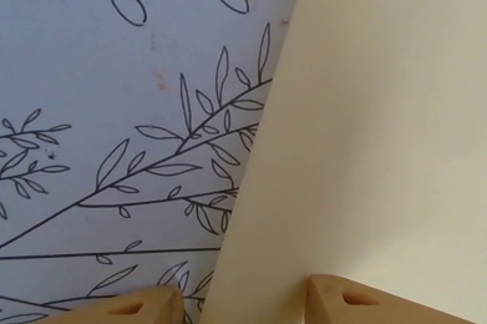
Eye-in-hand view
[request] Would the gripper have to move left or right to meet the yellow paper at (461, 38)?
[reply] right
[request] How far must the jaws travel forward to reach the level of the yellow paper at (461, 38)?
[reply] 2.3 centimetres
